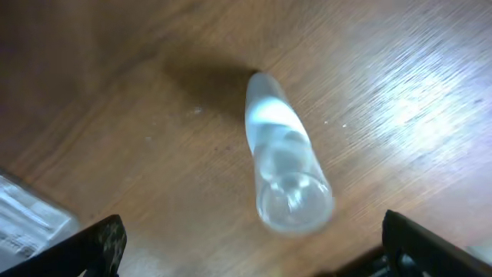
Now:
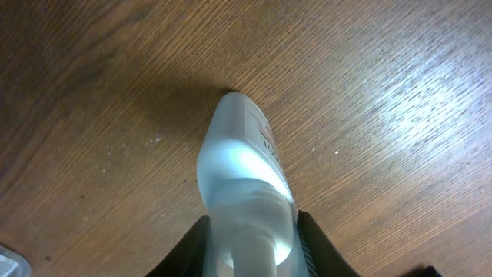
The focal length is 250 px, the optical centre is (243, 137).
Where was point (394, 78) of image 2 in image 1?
[393, 64]
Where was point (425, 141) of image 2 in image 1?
[416, 118]
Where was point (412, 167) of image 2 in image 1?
[405, 140]
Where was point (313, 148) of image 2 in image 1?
[325, 122]
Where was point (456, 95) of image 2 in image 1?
[442, 80]
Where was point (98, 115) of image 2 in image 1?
[149, 90]
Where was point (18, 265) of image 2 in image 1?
[70, 218]
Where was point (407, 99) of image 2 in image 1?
[402, 82]
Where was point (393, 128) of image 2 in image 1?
[390, 106]
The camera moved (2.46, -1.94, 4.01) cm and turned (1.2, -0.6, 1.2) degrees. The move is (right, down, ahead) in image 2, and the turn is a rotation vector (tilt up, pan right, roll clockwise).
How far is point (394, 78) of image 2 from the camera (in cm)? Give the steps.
Match in image 1: (393, 64)
Lens distortion: small
Without the rotation = (393, 64) rotated by (-1.2, 0.6, -1.2) degrees = (394, 66)
Disparity in y = 66 - 78 = -12 px
Pixels from centre = 66 - 137 = -71 px
Depth = (focal length * move down - pixels from centre * move ahead) / disparity = (250 * (-1.94) - (-71) * 4.01) / (-12) = (-485 - (-284.71)) / (-12) = -200.29 / (-12) = 16.7 cm
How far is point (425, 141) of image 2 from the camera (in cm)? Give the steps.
Match in image 1: (416, 118)
Lens distortion: small
Without the rotation = (416, 118) rotated by (-1.2, 0.6, -1.2) degrees = (419, 119)
Disparity in y = 119 - 141 = -22 px
Pixels from centre = 119 - 137 = -18 px
Depth = (focal length * move down - pixels from centre * move ahead) / disparity = (250 * (-1.94) - (-18) * 4.01) / (-22) = (-485 - (-72.18)) / (-22) = -412.82 / (-22) = 18.8 cm
